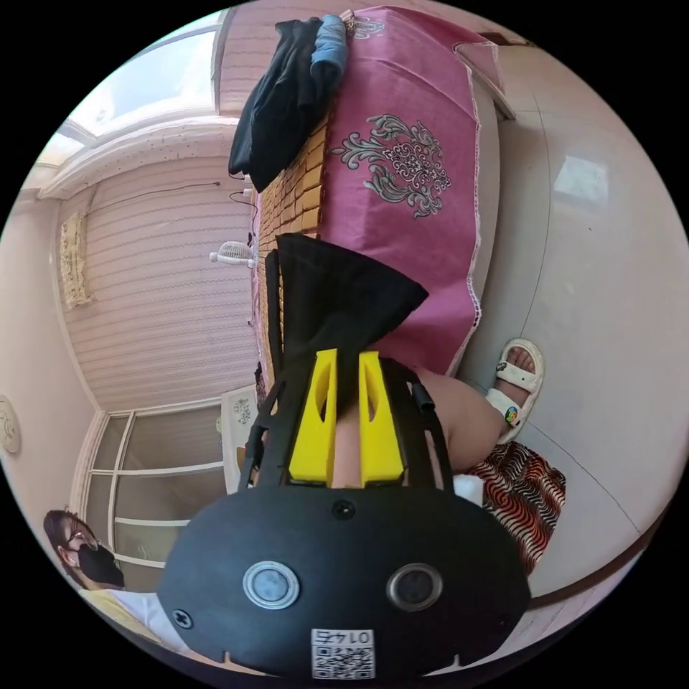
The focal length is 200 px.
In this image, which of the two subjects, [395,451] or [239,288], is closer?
[395,451]

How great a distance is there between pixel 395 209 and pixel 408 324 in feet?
0.444

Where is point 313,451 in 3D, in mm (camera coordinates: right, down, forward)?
(-11, 34, 64)

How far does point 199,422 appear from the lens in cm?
194.7

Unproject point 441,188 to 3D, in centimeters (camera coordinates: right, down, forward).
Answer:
(11.9, -20.3, 18.4)

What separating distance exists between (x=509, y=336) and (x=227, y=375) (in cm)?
249.4

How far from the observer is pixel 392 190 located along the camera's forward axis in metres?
0.164

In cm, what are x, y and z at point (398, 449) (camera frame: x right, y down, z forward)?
(1.8, 3.4, 6.4)

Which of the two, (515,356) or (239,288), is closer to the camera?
(515,356)

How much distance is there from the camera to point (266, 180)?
246 mm

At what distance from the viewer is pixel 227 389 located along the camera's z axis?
7.158 feet

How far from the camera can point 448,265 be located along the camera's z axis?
0.804 feet

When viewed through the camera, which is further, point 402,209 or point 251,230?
point 251,230

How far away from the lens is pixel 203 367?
1.930 meters

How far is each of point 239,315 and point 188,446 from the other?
157.2 centimetres

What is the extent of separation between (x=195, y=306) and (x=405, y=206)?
2.147 m

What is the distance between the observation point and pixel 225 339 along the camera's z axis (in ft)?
6.347

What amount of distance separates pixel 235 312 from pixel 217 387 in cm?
95.1

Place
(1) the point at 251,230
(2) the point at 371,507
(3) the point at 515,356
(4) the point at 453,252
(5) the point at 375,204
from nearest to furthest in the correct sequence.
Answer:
(2) the point at 371,507 < (5) the point at 375,204 < (4) the point at 453,252 < (3) the point at 515,356 < (1) the point at 251,230

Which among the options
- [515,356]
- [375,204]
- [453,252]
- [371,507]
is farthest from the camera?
[515,356]

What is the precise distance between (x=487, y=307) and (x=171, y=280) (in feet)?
7.605

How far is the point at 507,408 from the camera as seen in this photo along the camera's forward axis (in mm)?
385

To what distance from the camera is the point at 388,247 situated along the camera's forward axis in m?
0.192
